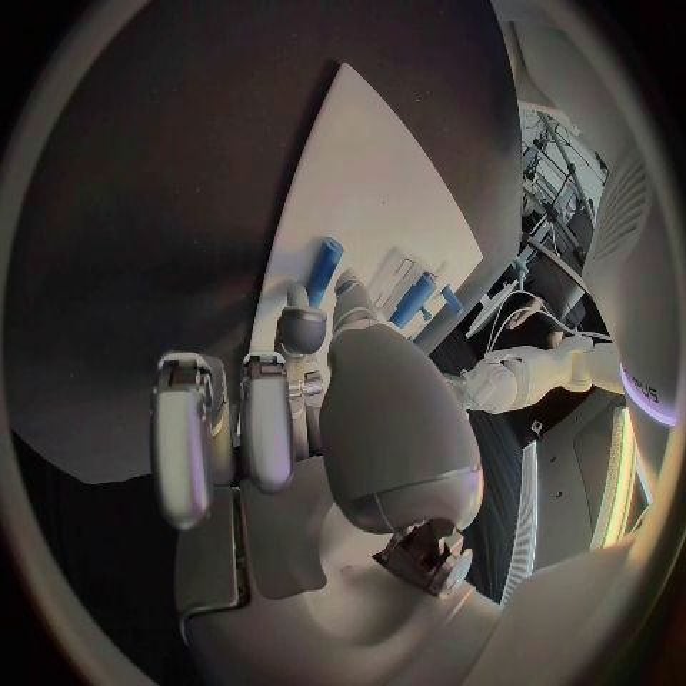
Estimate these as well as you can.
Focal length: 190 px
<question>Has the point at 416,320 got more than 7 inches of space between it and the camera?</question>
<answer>yes</answer>
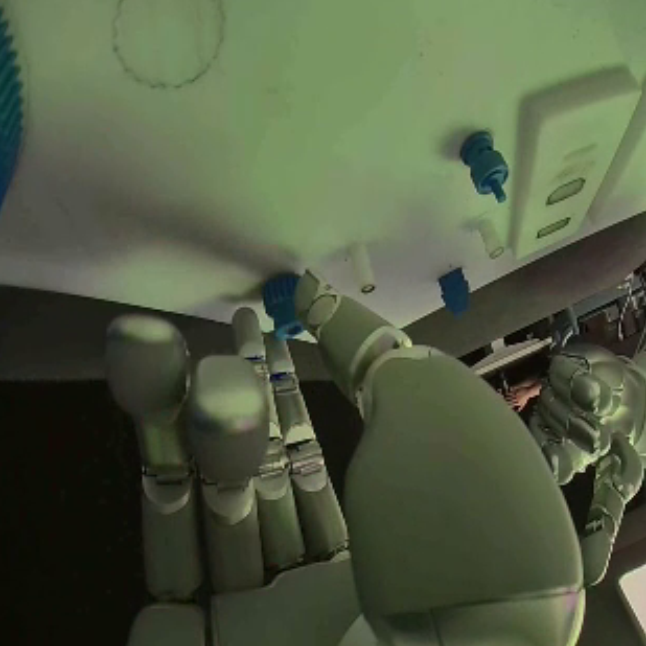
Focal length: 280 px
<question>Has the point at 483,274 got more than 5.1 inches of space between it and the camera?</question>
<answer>yes</answer>
